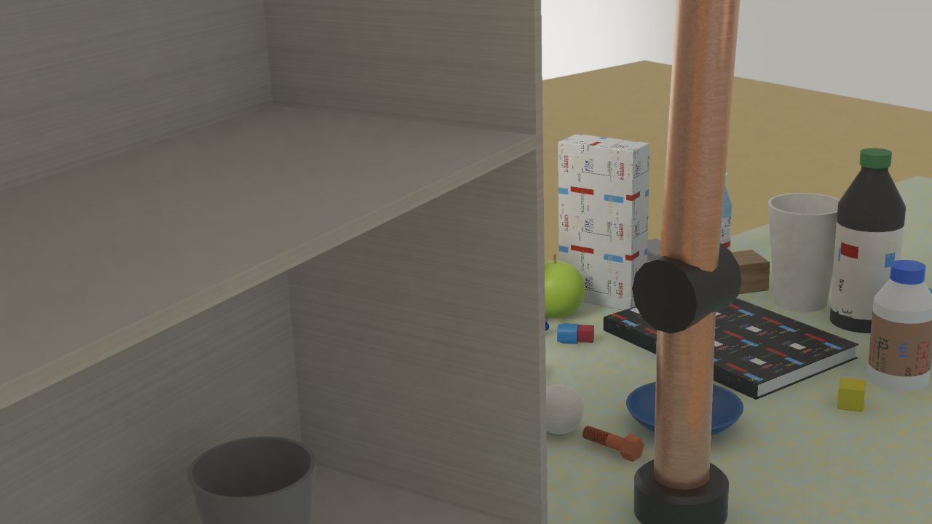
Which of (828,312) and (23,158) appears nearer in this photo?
(23,158)

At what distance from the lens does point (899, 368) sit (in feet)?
3.708

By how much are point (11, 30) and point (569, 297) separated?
71.2 centimetres

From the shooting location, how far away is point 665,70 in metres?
7.184

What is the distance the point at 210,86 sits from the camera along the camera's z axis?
2.848 feet

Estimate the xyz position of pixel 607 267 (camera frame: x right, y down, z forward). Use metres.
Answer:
(0.153, 0.006, 1.337)

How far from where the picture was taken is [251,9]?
89.2 cm

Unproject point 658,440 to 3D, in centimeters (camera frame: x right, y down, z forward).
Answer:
(14.3, 13.3, 92.0)

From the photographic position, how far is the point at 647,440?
106.4 centimetres

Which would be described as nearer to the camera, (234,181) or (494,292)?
(234,181)

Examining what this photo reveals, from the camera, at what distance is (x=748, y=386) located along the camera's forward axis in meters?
1.135

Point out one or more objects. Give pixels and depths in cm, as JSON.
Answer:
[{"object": "block", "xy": [851, 394], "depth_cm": 109.8}, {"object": "box", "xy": [603, 214], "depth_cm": 131.9}]

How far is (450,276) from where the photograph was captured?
2.916 ft

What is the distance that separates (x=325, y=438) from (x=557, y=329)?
33.5 centimetres

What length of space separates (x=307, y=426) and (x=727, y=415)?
366mm

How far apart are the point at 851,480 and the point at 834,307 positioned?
0.326 meters

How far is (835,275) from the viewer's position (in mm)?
1273
